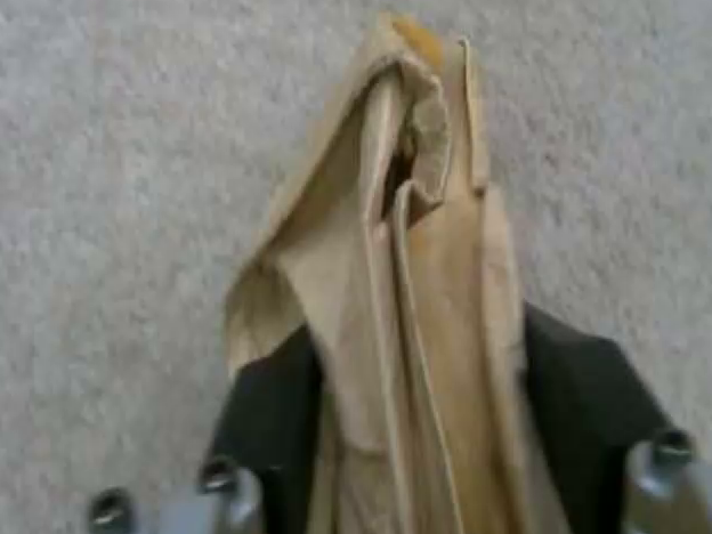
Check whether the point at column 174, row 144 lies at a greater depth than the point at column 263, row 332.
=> Yes
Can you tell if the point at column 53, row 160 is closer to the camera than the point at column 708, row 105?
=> Yes
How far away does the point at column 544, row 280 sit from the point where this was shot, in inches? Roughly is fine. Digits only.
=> 6
